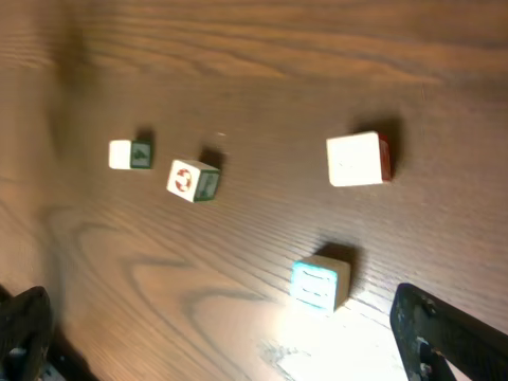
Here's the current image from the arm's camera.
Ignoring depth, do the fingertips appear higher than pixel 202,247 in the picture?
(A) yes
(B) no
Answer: B
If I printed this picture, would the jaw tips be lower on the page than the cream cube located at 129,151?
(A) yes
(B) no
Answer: A
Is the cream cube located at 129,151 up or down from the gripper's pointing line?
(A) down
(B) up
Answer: A
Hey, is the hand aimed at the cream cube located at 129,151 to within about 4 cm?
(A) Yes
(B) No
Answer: B
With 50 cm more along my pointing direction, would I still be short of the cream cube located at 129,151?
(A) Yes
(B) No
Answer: B
